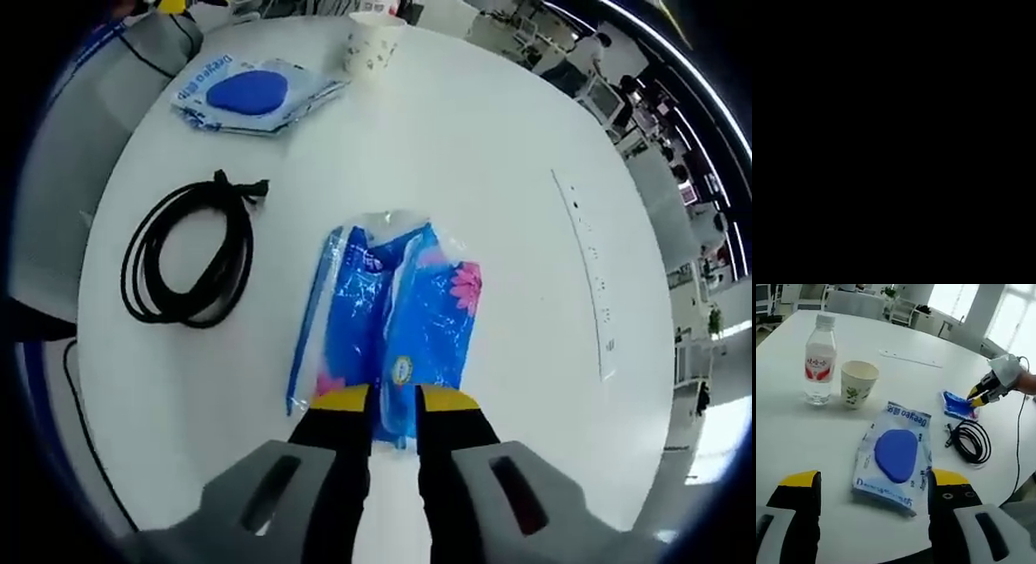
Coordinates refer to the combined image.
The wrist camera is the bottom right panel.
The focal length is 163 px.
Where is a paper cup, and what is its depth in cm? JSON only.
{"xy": [856, 382], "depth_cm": 28.6}
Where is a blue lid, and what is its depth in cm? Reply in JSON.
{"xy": [891, 455], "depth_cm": 25.7}
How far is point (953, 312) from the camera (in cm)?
306.5
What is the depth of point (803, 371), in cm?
38.4
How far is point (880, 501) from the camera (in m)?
0.206
